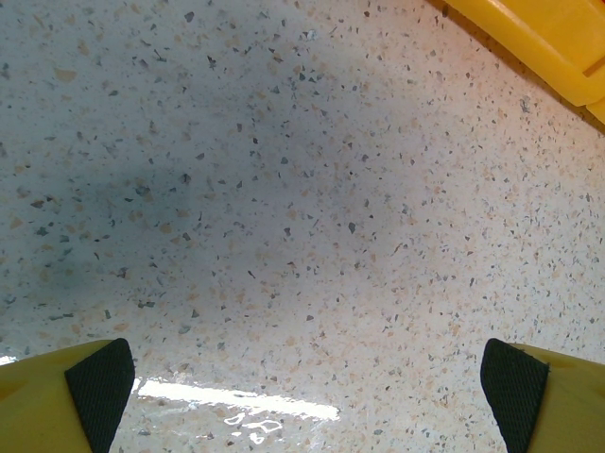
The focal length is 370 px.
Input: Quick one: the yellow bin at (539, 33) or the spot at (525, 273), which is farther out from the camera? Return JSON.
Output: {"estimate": "spot at (525, 273)"}
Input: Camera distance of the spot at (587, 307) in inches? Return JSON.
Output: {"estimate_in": 8.5}
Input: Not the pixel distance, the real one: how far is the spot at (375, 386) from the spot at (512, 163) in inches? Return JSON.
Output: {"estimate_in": 5.0}
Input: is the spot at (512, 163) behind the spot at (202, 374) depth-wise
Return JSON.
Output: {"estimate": true}
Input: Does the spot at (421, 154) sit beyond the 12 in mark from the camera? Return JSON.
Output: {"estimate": false}
